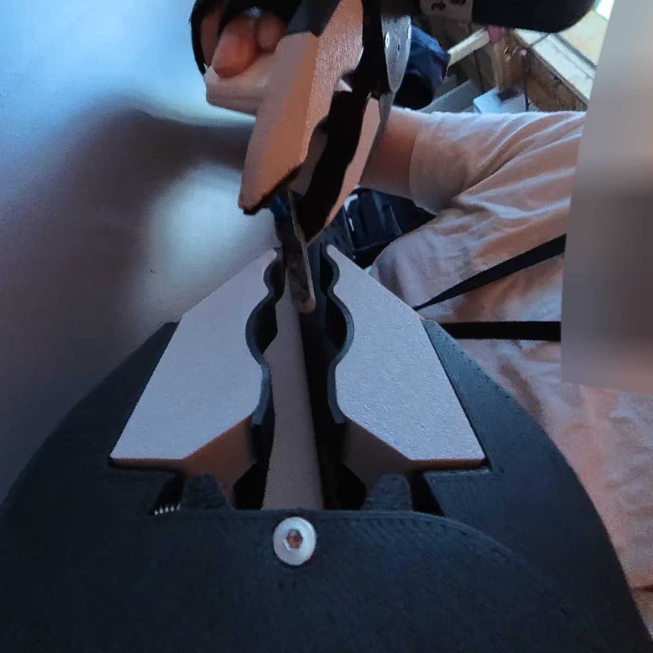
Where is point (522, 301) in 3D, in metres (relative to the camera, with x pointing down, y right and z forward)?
(-0.024, 0.162, 0.320)

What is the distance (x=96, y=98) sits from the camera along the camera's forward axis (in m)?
0.146

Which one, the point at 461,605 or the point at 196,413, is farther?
the point at 196,413

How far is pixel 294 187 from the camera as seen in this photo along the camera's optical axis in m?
0.169

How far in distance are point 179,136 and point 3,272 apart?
0.138m

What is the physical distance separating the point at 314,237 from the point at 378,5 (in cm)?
10.5

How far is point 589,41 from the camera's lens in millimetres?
4371

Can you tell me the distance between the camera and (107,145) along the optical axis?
144 mm

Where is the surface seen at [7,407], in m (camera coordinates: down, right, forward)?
(0.019, -0.079, 0.089)

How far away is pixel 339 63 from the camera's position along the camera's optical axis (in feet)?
0.432

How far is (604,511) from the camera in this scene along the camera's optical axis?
25.0cm

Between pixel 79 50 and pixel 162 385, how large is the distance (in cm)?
17.2

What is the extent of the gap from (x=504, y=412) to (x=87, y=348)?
115mm

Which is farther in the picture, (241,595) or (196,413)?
(196,413)

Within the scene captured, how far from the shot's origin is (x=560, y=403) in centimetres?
27.9

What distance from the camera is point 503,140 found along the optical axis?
0.376 meters

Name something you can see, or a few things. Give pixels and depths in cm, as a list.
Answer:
- short dark beam (297,282): 14.1 cm
